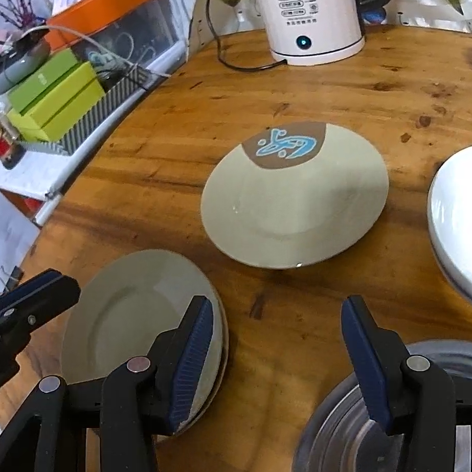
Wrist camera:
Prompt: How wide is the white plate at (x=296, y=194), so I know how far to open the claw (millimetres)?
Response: 148

